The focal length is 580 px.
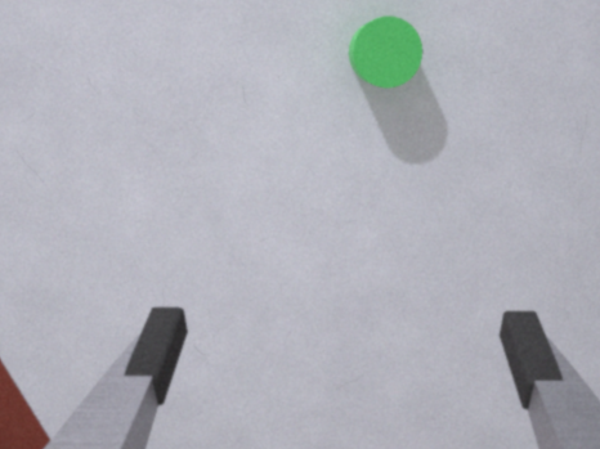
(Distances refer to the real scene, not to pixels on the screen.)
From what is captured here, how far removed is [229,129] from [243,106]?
0.02 meters

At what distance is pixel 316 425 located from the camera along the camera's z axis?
0.51m

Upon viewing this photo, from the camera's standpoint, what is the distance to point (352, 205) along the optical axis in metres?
0.45

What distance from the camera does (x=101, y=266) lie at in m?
0.47

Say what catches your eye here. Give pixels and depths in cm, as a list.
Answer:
- cylinder [385,52]: 37.9 cm

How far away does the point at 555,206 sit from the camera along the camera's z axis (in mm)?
452

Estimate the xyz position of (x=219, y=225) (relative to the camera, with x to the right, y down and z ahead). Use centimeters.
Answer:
(-6.3, 0.1, 45.9)

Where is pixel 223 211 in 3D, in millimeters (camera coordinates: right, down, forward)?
(-59, -10, 456)

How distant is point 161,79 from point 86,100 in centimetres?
5.8

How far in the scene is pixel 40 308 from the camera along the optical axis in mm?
480

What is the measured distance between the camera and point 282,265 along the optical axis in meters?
0.47

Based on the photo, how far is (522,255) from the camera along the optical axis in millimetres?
464

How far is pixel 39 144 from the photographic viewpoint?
442 millimetres

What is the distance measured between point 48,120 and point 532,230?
15.14 inches
